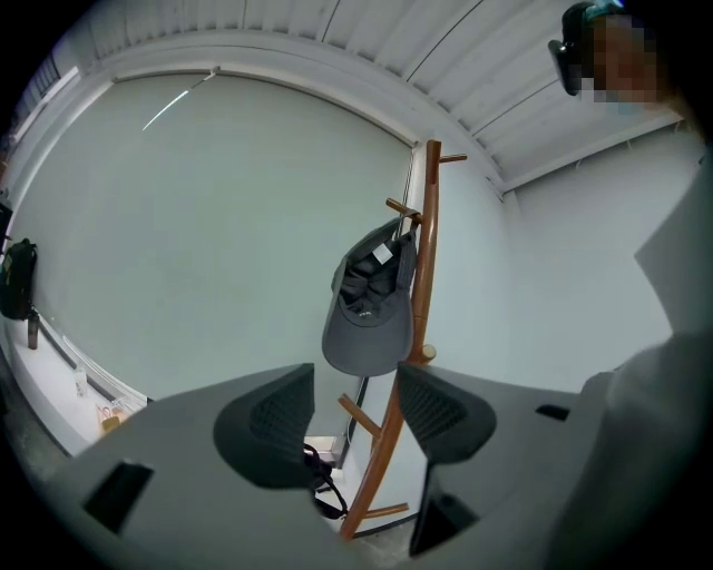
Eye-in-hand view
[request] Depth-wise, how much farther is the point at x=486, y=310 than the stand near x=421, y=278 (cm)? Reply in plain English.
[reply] My estimate is 55 cm.
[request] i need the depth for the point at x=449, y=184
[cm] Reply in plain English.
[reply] It's about 83 cm away.
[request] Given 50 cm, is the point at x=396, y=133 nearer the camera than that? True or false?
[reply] False
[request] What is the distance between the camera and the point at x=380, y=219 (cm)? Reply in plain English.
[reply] Around 86 cm.
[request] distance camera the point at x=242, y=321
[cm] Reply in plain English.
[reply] The point at x=242, y=321 sits about 55 cm away.
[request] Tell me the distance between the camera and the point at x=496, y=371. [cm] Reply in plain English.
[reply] Roughly 84 cm.
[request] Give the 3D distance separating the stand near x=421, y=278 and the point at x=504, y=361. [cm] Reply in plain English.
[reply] About 125 cm apart.
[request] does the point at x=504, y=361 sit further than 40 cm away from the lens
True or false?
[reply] True
